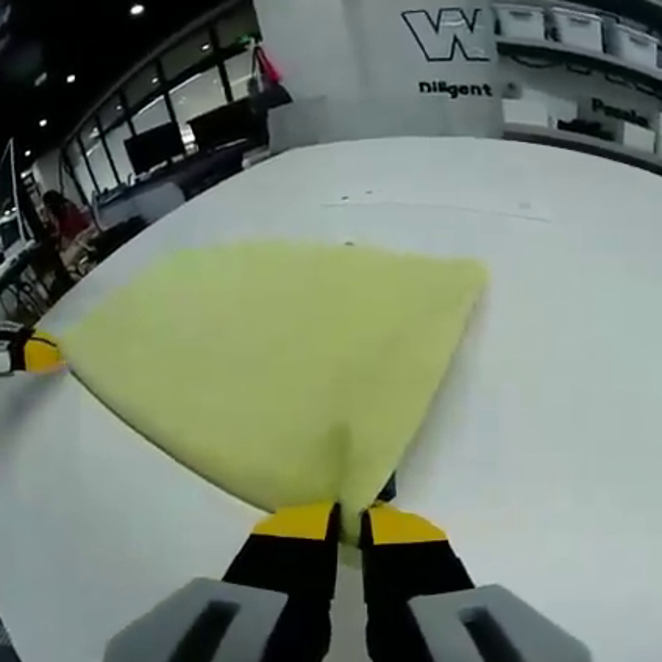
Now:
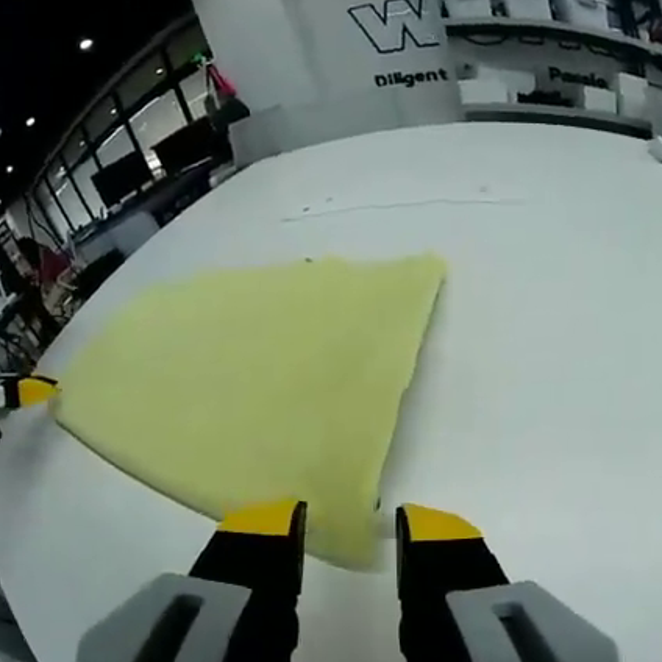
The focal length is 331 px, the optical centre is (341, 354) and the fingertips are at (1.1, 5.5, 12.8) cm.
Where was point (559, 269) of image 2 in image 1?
[594, 291]
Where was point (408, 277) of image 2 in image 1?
[449, 276]
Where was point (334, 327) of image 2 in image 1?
[373, 311]
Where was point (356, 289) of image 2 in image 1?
[396, 278]
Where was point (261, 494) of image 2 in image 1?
[277, 468]
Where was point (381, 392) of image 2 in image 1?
[411, 387]
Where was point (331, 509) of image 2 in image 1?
[346, 496]
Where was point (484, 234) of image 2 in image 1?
[523, 247]
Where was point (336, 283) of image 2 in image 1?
[375, 269]
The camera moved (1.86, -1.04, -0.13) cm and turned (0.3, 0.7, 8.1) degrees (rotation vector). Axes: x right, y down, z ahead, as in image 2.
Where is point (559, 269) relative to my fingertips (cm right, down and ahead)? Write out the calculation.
Match in image 1: (594, 291)
Lens distortion: too large to triangulate
Estimated depth ≈ 20.5 cm
Right of the camera ≈ 16.5 cm
Down from the camera ≈ -6.5 cm
Offset = (right, down, depth) - fingertips = (16.5, -6.5, 20.5) - (1.1, 5.5, 12.8) = (15.4, -12.0, 7.7) cm
Between the fingers? no
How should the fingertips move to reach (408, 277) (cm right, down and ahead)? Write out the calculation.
Match in image 1: (449, 276)
Lens distortion: too large to triangulate
Estimated depth ≈ 23.2 cm
Right of the camera ≈ 4.8 cm
Down from the camera ≈ -5.6 cm
Offset = (right, down, depth) - fingertips = (4.8, -5.6, 23.2) - (1.1, 5.5, 12.8) = (3.7, -11.1, 10.4) cm
Between the fingers? no
